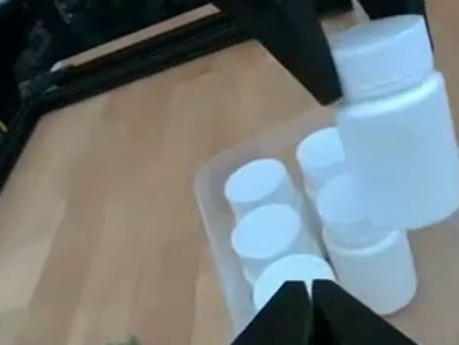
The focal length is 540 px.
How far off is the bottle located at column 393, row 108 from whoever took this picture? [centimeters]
17.9 cm

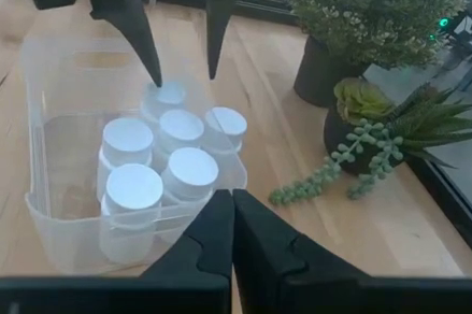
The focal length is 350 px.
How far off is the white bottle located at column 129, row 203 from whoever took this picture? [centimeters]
20.8 cm

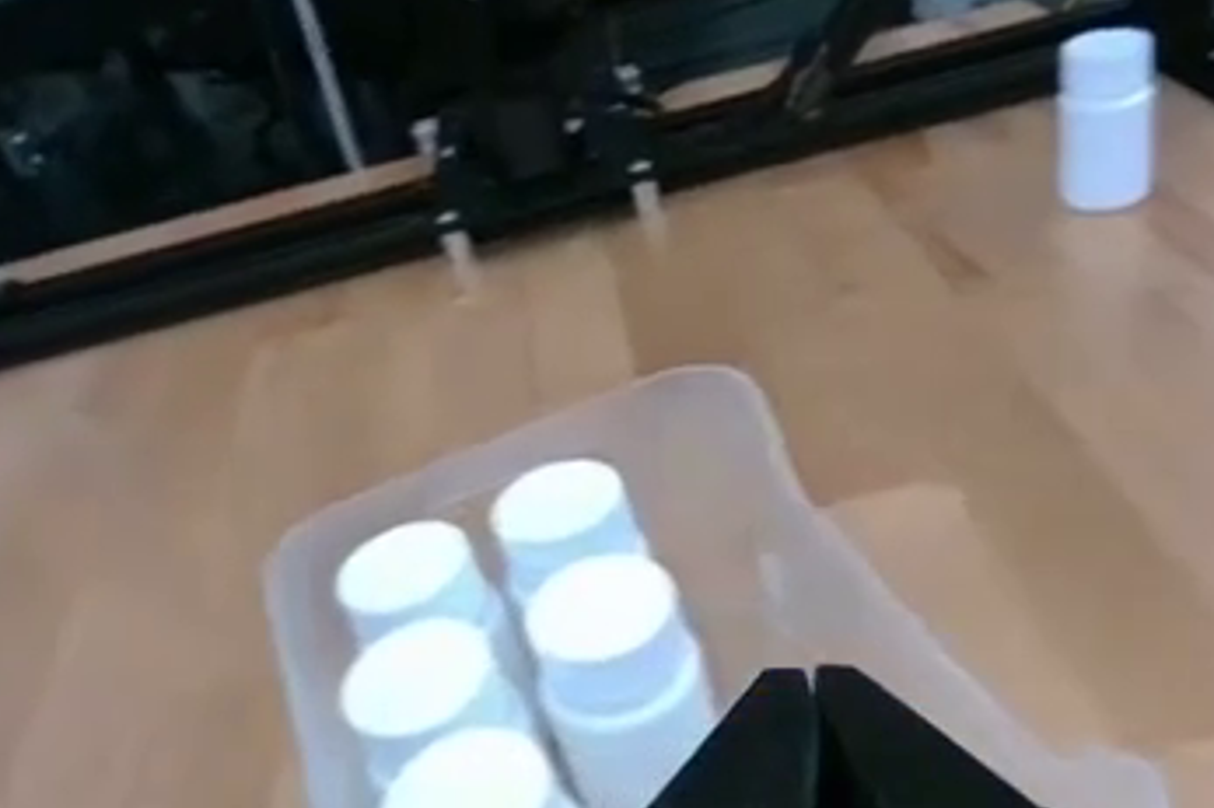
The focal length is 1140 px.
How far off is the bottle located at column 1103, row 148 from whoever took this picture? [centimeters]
50.6 cm

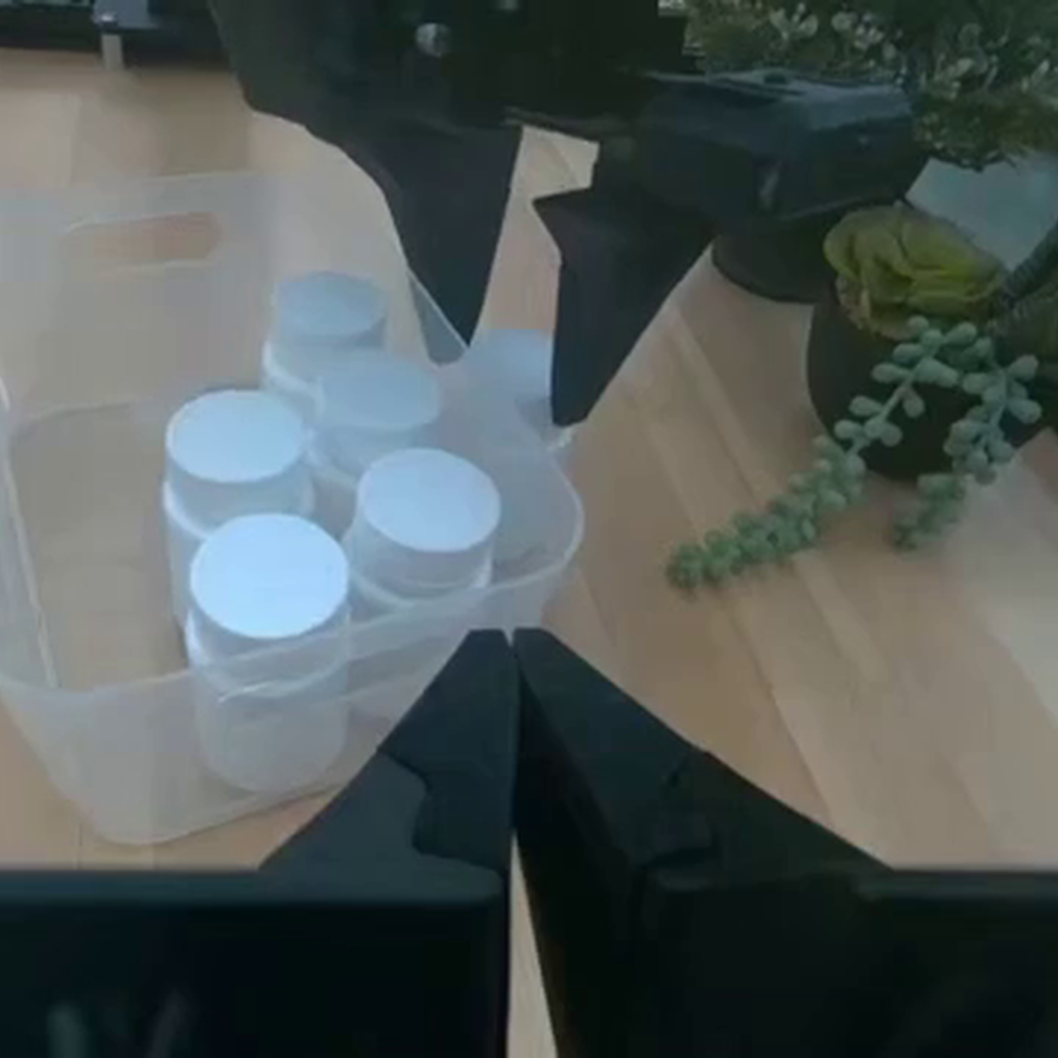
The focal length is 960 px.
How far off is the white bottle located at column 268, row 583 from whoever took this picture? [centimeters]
21.1 cm

